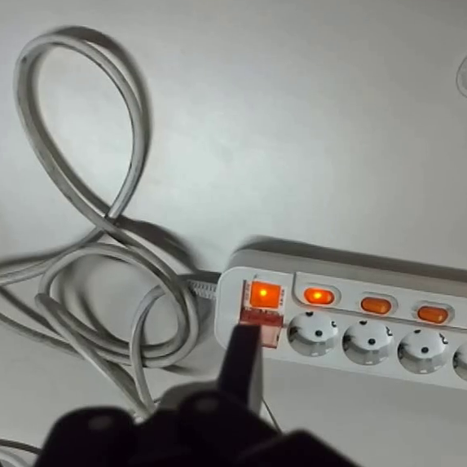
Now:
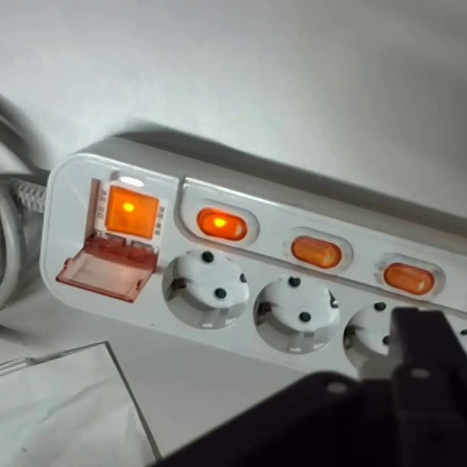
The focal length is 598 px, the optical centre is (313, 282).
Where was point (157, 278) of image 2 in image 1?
[284, 330]
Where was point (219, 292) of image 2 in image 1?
[318, 333]
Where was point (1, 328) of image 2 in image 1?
[180, 368]
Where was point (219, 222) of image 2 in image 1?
[317, 295]
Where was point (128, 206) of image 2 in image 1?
[263, 291]
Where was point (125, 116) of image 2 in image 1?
[249, 234]
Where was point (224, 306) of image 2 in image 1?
[322, 340]
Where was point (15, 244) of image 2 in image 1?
[195, 319]
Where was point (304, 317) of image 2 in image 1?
[371, 341]
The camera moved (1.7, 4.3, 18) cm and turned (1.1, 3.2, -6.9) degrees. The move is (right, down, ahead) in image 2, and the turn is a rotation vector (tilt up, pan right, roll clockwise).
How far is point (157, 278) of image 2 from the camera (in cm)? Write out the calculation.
In image 1: (284, 330)
Lens distortion: small
Without the rotation = (284, 330) rotated by (-1.1, -3.2, 6.9) degrees = (244, 336)
Disparity in x = 244 - 157 = 87 px
Pixels from centre = 244 - 313 = -69 px
Depth = (focal length × move right - pixels from centre × move ahead) / disparity = (598 × 1.7 - (-69) × 18) / 87 = (1016.6 - (-1242)) / 87 = 2258.6 / 87 = 26.0 cm
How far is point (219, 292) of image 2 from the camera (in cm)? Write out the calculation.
In image 1: (318, 333)
Lens distortion: small
Without the rotation = (318, 333) rotated by (-1.1, -3.2, 6.9) degrees = (278, 343)
Disparity in x = 278 - 219 = 59 px
Pixels from centre = 278 - 313 = -35 px
Depth = (focal length × move right - pixels from centre × move ahead) / disparity = (598 × 1.7 - (-35) × 18) / 59 = (1016.6 - (-630)) / 59 = 1646.6 / 59 = 27.9 cm
